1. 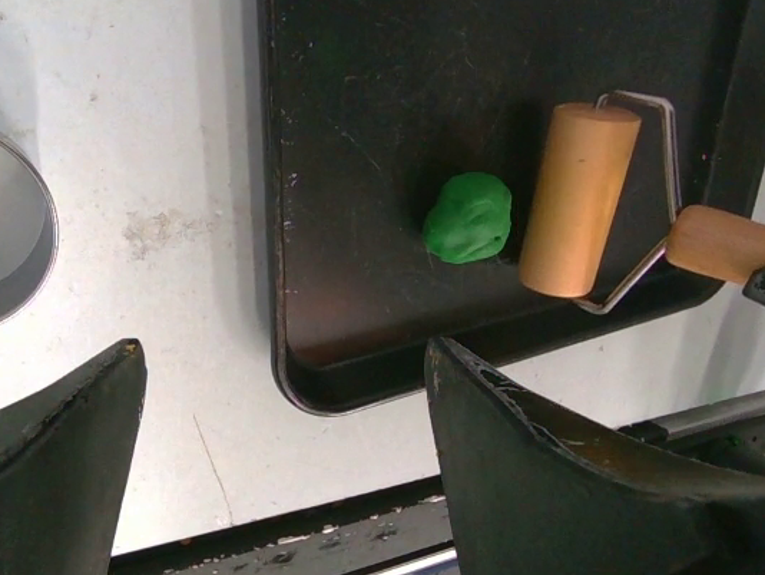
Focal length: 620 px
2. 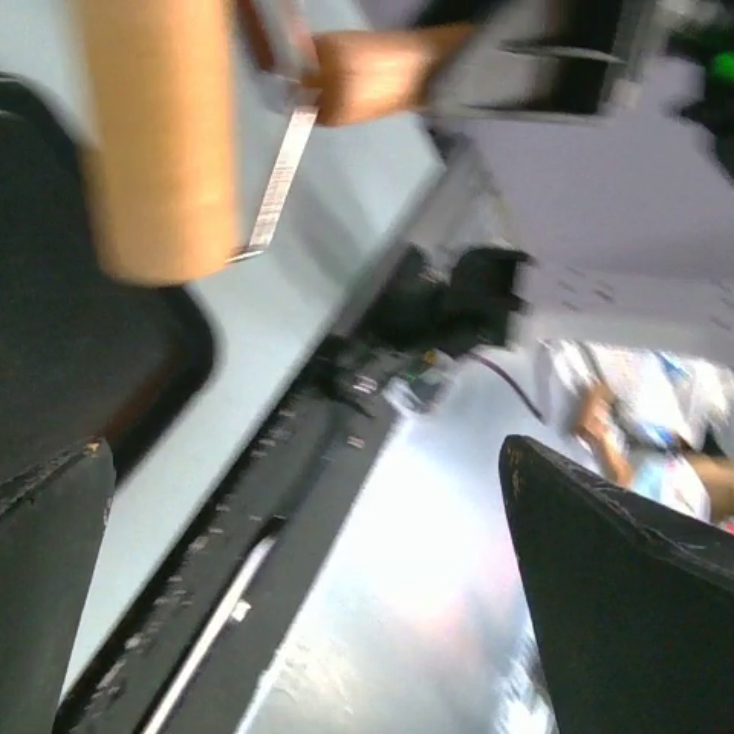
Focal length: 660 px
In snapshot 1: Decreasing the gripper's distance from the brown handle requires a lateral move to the right.
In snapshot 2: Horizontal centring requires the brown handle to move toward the right.
